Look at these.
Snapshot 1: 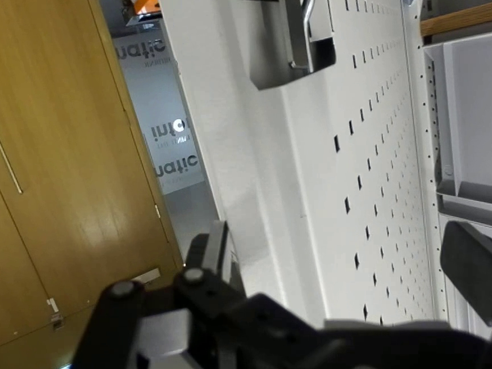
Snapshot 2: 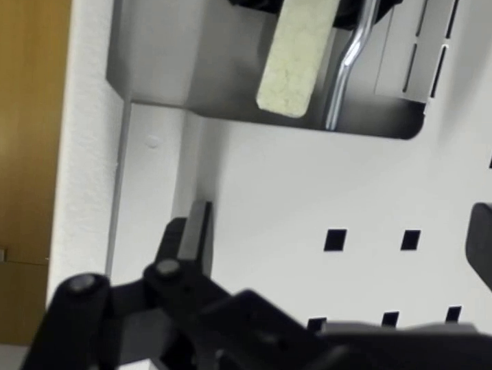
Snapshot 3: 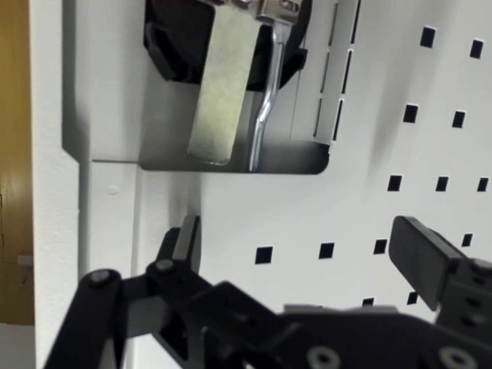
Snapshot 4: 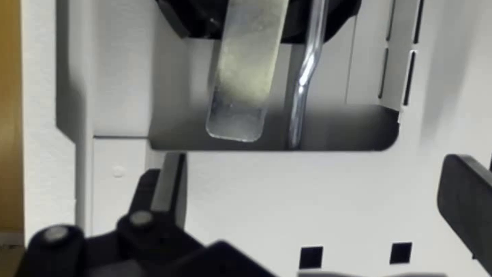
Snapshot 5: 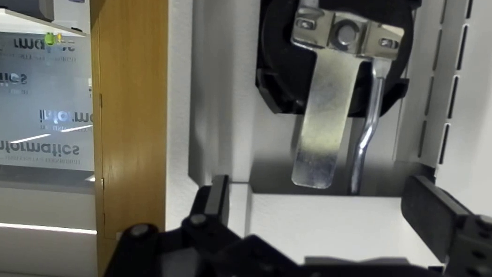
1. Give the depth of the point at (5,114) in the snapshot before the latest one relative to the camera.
234 cm
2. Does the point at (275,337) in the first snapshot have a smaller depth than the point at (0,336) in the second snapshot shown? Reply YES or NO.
YES
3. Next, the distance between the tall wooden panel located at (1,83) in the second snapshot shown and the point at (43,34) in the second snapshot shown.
33 cm
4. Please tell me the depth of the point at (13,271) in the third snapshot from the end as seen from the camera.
240 cm
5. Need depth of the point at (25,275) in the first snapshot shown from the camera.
236 cm
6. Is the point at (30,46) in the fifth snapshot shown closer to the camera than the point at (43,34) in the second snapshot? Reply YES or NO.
NO
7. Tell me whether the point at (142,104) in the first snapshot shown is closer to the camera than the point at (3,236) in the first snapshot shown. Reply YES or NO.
NO
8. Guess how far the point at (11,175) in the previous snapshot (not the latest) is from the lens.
240 cm
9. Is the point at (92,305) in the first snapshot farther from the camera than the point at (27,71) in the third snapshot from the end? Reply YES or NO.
YES
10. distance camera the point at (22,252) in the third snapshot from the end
238 cm
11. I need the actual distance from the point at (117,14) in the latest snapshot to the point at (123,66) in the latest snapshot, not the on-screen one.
38 cm
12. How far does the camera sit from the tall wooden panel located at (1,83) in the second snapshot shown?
231 cm
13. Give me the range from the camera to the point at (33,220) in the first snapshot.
234 cm
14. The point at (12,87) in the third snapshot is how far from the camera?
219 cm
